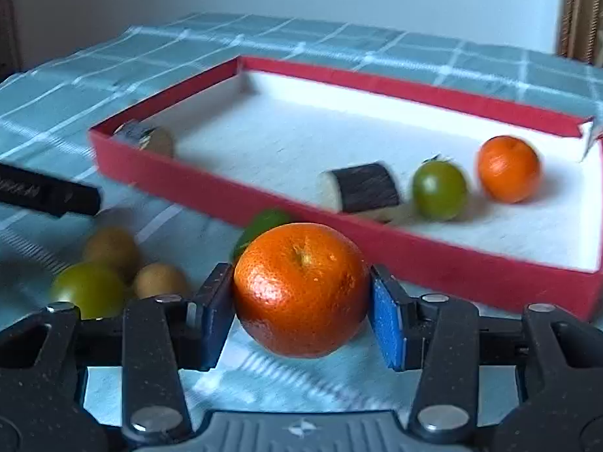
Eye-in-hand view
Measuring x from the photo's centre, increasing to the left, is the small orange at column 509, row 169's horizontal error positive or negative? -> negative
If two balls were rolled at equal speed straight from the camera, one to the large orange at column 301, row 289 and one to the green round fruit at column 440, row 189, which object would be hit first, the large orange at column 301, row 289 or the green round fruit at column 440, row 189? -> the large orange
A tight bounding box around the large orange at column 301, row 289 must grow to also include the green round fruit at column 440, row 189. Which side edge has to be pushed outward, the right or left one? -> right
If the true camera distance of the large orange at column 301, row 289 were mistakenly recorded as the distance of the small orange at column 509, row 169, would the recorded value for the small orange at column 509, row 169 be too high or too low? -> too low
Suppose an object were set at the exact midpoint of the green round fruit at column 440, row 189 and the large orange at column 301, row 289. Would it show up right of the green round fruit at column 440, row 189 in the image? -> no
